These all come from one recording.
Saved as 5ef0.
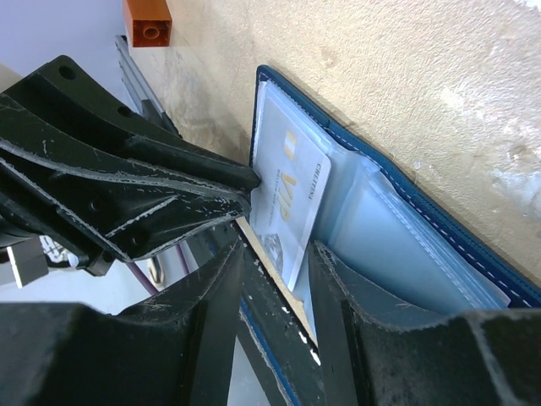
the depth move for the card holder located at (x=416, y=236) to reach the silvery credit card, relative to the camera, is farther
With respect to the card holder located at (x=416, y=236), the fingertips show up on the left side of the frame.
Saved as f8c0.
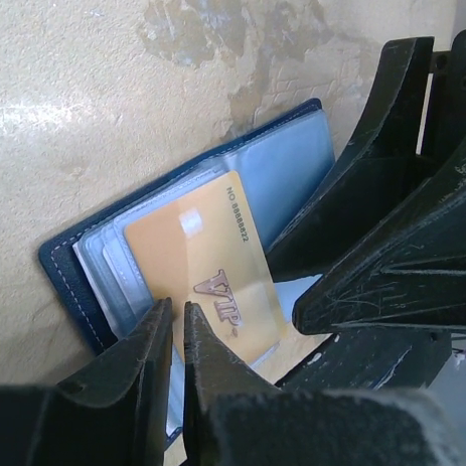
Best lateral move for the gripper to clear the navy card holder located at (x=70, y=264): right.
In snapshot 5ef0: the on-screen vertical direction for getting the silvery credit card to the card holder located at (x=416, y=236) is down
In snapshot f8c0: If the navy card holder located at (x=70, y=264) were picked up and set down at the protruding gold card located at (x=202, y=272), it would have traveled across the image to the right.
